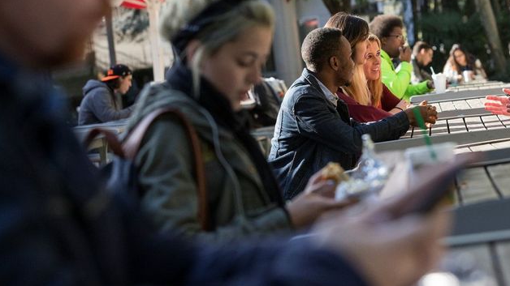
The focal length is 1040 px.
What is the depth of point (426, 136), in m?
5.75
